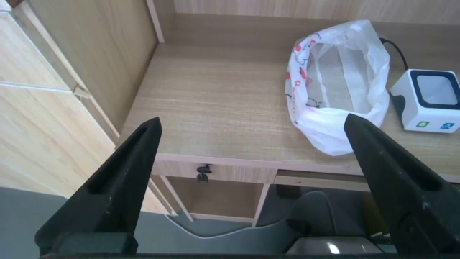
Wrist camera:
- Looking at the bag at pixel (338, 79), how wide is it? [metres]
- Around 0.205 metres.
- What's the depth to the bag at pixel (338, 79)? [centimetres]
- Around 53.6 centimetres.
